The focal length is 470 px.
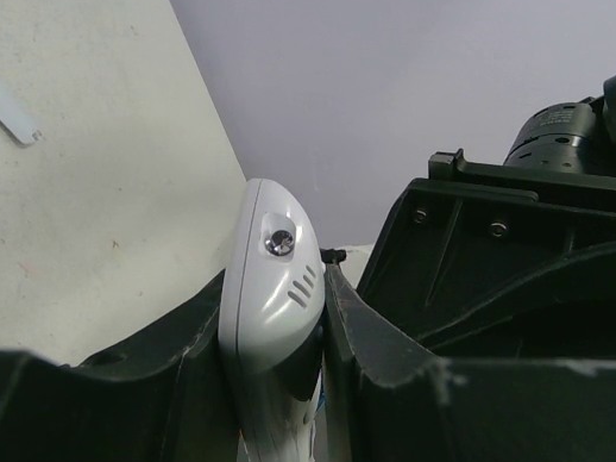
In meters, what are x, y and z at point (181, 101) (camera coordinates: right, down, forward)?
(-0.177, -0.181, 0.646)

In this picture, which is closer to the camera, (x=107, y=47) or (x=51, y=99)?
(x=51, y=99)

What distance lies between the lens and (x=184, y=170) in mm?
588

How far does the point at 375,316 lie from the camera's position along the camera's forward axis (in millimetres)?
99

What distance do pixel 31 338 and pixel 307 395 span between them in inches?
10.13

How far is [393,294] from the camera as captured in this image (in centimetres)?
16.7

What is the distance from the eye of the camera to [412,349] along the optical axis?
81 mm

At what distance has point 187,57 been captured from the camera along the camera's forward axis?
0.72 metres

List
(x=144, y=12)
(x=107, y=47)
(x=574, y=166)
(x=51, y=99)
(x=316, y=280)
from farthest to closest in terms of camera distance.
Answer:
(x=144, y=12)
(x=107, y=47)
(x=51, y=99)
(x=574, y=166)
(x=316, y=280)

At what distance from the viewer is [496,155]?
2.540 feet

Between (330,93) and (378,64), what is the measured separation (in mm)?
91

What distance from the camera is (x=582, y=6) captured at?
68.9 cm

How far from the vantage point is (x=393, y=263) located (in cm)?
17.8

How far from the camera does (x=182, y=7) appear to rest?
0.76 metres

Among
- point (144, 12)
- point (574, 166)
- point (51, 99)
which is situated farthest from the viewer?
point (144, 12)

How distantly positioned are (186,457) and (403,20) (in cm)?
76.9

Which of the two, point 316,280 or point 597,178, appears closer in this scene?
point 316,280

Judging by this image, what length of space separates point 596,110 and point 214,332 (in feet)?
0.82

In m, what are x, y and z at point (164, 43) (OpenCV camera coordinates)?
(-0.205, -0.269, 0.657)

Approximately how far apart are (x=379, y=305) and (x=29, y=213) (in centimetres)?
27.2

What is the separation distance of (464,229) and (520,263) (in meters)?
0.02

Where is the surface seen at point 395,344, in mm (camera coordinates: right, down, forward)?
(15, 20, 83)

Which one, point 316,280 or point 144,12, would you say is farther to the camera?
point 144,12
